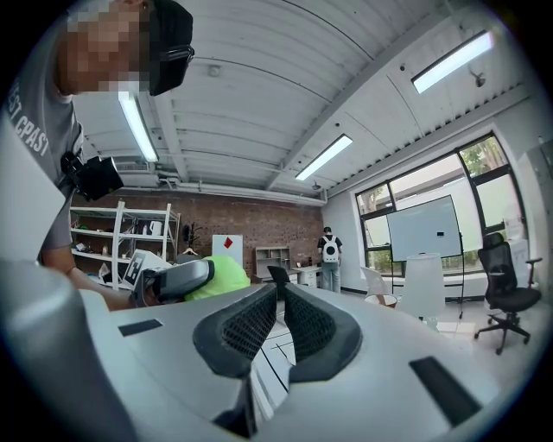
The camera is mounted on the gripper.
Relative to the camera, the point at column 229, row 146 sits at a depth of 1922 millimetres.
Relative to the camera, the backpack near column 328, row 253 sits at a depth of 2684 millimetres.
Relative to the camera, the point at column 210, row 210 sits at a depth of 2800 millimetres.
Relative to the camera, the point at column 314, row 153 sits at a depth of 2201 millimetres.
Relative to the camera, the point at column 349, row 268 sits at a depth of 3079 millimetres.
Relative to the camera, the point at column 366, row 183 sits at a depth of 2719 millimetres.
